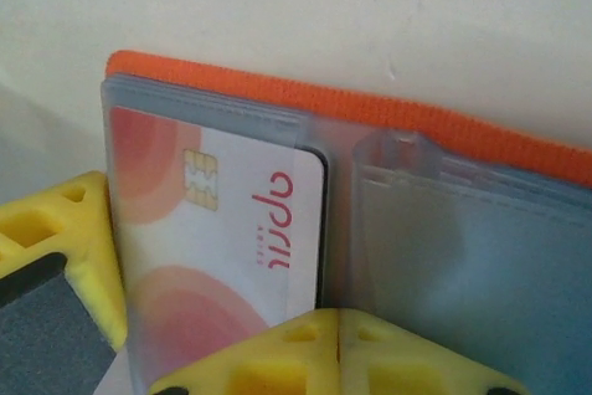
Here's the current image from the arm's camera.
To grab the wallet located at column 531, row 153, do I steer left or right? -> Right.
